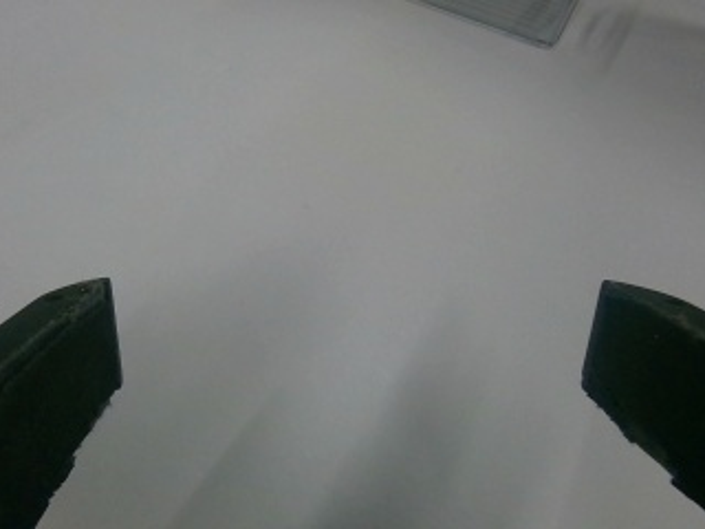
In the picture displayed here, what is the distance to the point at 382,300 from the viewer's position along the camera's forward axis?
0.172 m

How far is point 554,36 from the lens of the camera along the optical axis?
12.41 inches

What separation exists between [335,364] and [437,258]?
6.2cm

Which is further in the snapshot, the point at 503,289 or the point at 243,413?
the point at 503,289

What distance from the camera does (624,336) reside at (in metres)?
0.084

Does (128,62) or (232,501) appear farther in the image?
(128,62)

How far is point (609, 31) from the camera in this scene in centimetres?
33.8

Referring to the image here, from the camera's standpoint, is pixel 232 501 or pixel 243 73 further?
pixel 243 73

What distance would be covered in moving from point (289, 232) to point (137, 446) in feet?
0.300

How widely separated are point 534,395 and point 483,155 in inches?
4.68

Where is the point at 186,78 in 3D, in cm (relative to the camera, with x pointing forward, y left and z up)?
(23.3, 8.4, 9.4)

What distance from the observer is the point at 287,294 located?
166mm

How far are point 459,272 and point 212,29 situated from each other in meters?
0.198

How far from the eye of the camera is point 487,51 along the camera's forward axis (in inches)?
11.61

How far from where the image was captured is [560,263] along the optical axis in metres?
0.198

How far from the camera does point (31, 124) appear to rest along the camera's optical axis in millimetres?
196

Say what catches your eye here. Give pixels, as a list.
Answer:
- clear tray [503, 12]

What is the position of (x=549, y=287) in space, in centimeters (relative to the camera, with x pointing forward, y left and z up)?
(18.9, -7.4, -0.9)
